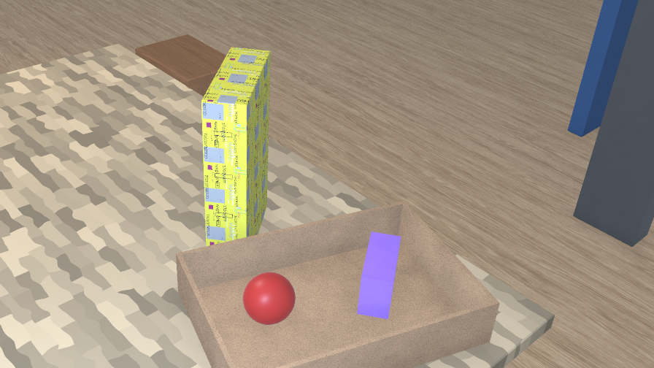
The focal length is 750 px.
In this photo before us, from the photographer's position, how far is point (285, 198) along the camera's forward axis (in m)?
1.333

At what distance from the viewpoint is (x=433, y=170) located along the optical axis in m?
2.758

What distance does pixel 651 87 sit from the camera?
2203 millimetres

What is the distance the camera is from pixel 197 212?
1282 mm

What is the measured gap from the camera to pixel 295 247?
3.797 feet

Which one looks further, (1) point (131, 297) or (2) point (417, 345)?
(1) point (131, 297)

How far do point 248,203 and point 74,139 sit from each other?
20.70 inches

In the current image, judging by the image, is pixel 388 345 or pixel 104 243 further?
pixel 104 243

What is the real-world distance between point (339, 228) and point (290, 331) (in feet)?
0.645

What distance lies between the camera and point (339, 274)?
45.82 inches

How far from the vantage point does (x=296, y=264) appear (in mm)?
1178

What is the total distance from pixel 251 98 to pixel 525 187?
1871 mm

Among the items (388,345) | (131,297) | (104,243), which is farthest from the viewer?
(104,243)

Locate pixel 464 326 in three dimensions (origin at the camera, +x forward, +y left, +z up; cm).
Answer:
(101.9, -18.8, -19.5)

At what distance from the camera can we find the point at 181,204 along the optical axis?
1.299 meters

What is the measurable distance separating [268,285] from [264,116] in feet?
0.919

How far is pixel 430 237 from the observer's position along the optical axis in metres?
1.151

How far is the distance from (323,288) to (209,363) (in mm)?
220

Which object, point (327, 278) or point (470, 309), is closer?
point (470, 309)

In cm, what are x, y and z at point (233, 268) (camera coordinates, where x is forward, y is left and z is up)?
(112.4, 14.1, -12.7)

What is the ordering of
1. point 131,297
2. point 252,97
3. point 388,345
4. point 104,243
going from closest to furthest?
1. point 388,345
2. point 252,97
3. point 131,297
4. point 104,243

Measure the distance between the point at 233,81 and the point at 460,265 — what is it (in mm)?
420

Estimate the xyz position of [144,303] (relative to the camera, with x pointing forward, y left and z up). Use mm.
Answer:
(1088, 266, -174)
